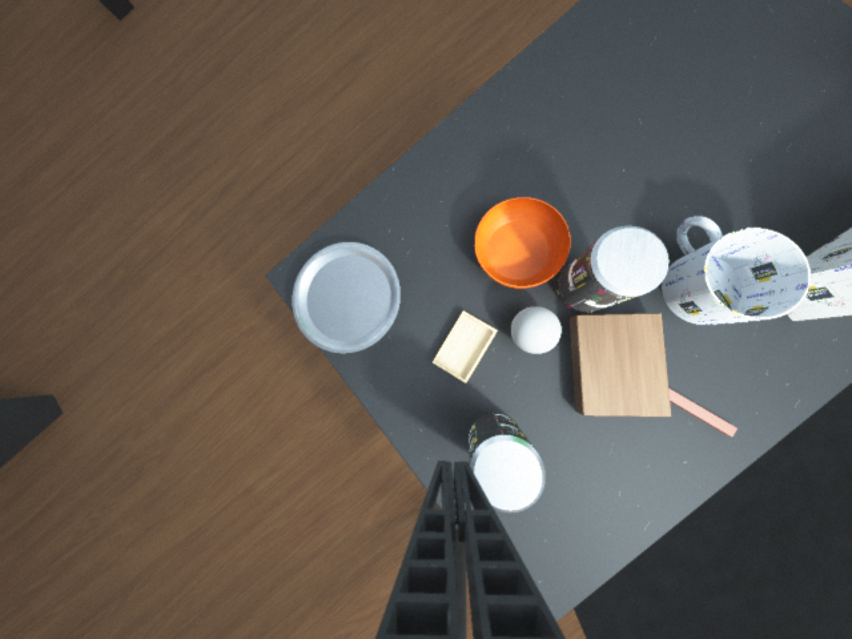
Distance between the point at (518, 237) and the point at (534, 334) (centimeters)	14
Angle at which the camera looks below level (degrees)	80
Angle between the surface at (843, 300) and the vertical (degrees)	0
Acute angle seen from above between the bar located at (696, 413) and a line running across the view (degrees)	33
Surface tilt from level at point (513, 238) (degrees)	0
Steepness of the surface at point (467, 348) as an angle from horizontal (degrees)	0
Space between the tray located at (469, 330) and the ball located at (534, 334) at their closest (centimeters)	2
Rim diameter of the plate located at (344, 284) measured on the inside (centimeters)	15
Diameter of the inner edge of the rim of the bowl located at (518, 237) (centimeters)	11
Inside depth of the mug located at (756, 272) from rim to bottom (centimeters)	7
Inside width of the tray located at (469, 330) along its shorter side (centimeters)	4
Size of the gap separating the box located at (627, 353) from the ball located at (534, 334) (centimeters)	2
